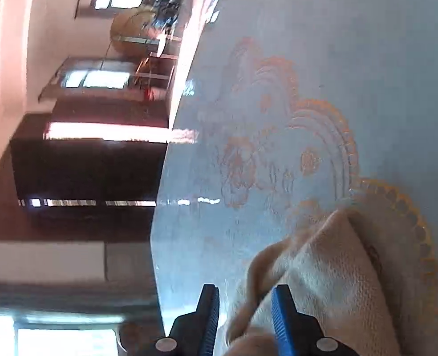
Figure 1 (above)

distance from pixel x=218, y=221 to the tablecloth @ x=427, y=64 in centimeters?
approx 32 cm
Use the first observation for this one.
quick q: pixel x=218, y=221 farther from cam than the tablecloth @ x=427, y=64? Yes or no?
yes
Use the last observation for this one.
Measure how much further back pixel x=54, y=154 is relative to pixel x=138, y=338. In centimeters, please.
That's about 68 cm.
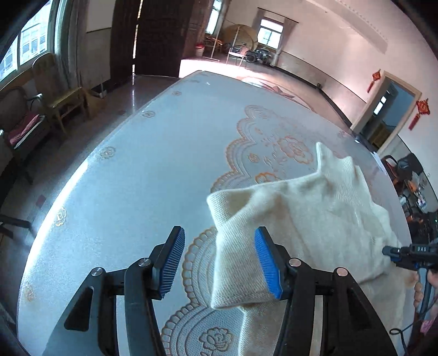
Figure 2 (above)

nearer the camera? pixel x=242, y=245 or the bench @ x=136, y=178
Pixel x=242, y=245, by the look of it.
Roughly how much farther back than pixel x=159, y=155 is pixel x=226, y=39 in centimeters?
That's about 379 cm.
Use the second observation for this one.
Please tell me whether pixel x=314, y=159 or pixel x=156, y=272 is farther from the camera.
That's pixel x=314, y=159.
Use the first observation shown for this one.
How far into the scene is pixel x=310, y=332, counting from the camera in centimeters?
Somewhere near 8 cm.
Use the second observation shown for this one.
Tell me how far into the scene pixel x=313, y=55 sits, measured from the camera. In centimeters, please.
Depth: 384 cm.
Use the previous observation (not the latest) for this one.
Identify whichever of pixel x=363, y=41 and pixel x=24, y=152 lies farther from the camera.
Pixel x=24, y=152 is further.
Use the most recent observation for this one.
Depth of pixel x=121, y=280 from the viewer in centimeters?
Roughly 6 cm from the viewpoint.
